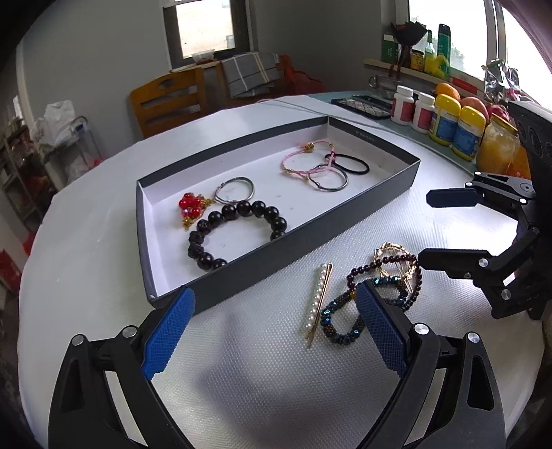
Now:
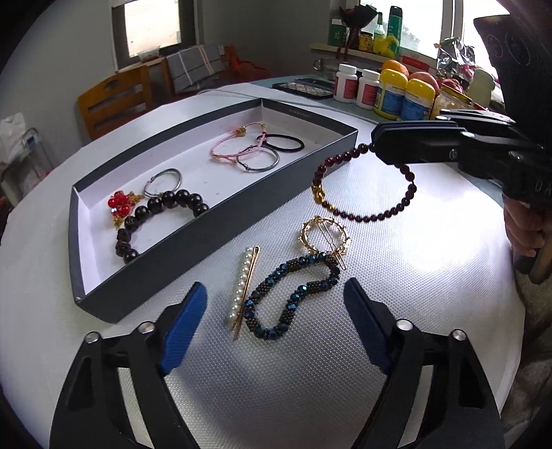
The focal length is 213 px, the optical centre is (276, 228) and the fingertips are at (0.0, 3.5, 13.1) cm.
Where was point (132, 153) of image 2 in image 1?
[201, 157]
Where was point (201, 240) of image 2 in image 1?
[285, 254]
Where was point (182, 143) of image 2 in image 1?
[251, 153]
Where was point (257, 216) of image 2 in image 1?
[332, 235]
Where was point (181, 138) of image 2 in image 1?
[250, 148]
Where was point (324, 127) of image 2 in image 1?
[389, 153]
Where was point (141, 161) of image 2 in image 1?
[210, 166]
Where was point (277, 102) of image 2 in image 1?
[343, 122]
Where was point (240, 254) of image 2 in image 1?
[314, 269]
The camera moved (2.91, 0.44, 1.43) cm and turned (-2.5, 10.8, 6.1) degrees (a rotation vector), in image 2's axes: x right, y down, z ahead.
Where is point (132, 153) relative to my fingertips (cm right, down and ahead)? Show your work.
Match in image 1: (201, 157)
Lens distortion: too large to triangulate
Depth by eye ≈ 19.8 cm
Right of the camera ≈ -17.0 cm
Down from the camera ≈ -8.8 cm
From the fingertips = (right, down, depth) − fingertips = (-17.0, -8.8, 19.8) − (0.0, 3.5, 13.1) = (-17.0, -12.3, 6.7) cm
If I closed now, would that point be between the fingertips? no
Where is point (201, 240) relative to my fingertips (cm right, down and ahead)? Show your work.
Match in image 1: (285, 254)
Lens distortion: small
With the camera's turn undone = (285, 254) rotated by (2.5, -10.8, -6.1) degrees = (247, 246)
Disparity in x = 247 − 201 = 46 px
Pixels from centre = 247 − 276 = -29 px
Depth = (focal length × move right − pixels from centre × move ahead) / disparity = (213 × 2.91 − (-29) × 1.43) / 46 = (619.83 − (-41.47)) / 46 = 661.3 / 46 = 14.4 cm
Right of the camera ≈ -5.2 cm
Down from the camera ≈ 0.9 cm
From the fingertips = (right, down, depth) − fingertips = (-5.2, 0.9, 14.4) − (0.0, 3.5, 13.1) = (-5.2, -2.6, 1.3) cm
If I closed now, would that point be between the fingertips? no
